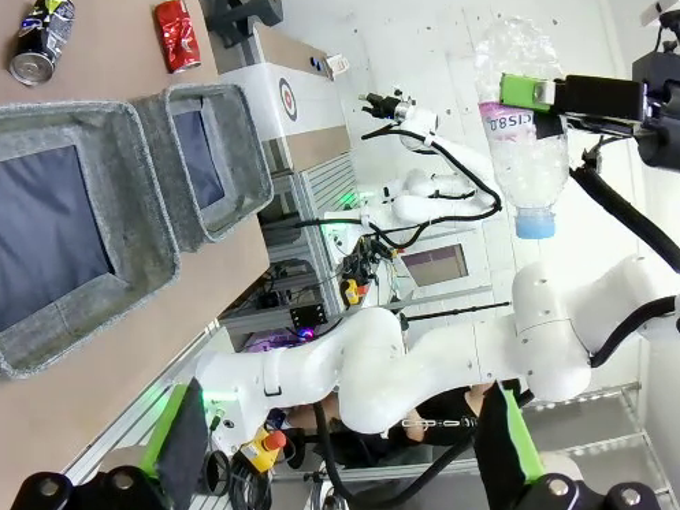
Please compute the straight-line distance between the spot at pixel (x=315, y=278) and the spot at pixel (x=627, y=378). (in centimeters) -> approx. 293.9 centimeters
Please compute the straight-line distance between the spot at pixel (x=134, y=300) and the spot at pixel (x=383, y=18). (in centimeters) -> approx. 297.7 centimeters
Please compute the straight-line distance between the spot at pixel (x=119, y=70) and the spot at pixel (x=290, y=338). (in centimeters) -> approx. 164.7 centimeters
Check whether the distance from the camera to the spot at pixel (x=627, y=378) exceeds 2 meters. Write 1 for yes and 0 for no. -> 1
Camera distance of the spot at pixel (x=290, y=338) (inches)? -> approx. 84.5 inches
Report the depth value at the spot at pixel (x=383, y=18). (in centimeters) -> approx. 298.2 centimeters
